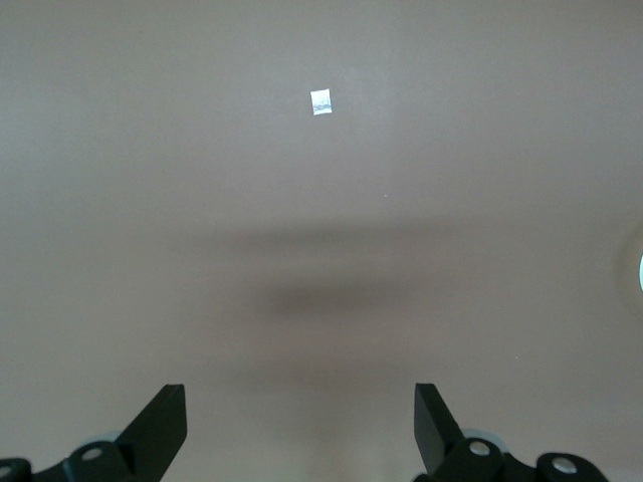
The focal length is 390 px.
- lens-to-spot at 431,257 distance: 55 centimetres
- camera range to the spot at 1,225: 55 centimetres
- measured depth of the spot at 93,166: 53 centimetres
